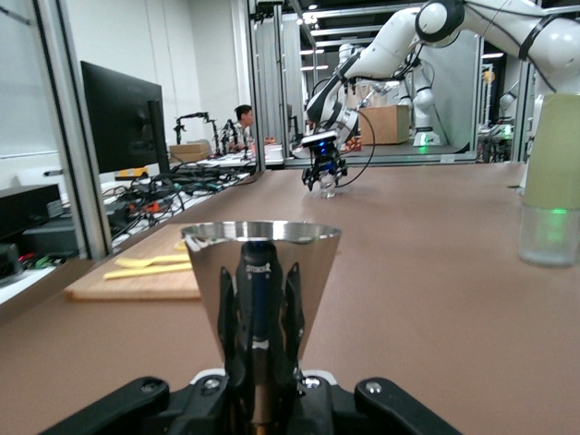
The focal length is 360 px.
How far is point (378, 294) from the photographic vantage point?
45.2 centimetres

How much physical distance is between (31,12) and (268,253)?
63.8cm

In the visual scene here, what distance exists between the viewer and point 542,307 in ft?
1.299

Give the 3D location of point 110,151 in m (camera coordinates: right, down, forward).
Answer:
(-0.557, -0.203, 1.107)

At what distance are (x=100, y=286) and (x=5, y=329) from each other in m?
0.109

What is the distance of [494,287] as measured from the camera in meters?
0.450

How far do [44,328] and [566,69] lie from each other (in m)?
1.150

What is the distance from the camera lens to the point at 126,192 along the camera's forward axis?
3.419 feet

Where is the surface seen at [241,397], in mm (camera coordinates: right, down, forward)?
(-14, 53, 104)

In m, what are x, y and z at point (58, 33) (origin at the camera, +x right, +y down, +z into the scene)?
(-0.340, -0.270, 0.526)

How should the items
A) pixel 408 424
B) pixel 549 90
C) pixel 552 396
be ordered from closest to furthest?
pixel 408 424 < pixel 552 396 < pixel 549 90

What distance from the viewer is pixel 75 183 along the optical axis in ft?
1.890

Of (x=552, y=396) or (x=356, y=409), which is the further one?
(x=552, y=396)

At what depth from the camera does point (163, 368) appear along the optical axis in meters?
0.332

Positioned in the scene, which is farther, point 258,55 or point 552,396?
point 258,55

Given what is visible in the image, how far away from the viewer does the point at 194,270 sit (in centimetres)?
10.9

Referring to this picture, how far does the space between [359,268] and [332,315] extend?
0.469ft

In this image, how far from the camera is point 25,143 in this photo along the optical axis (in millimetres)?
2507

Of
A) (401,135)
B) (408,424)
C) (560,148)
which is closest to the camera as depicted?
(408,424)

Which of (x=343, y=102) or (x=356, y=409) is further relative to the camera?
(x=343, y=102)

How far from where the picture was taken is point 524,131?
1523 millimetres

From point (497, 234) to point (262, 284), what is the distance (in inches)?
26.57

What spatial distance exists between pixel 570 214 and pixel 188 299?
1.696 ft
